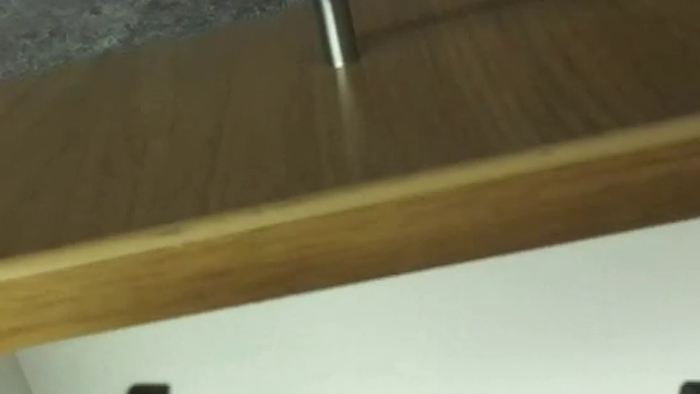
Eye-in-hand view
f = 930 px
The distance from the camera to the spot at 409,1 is 0.273 metres.
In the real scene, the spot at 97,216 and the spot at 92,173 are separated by 0.027 metres, point to point.
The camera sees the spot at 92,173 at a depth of 0.199 metres.
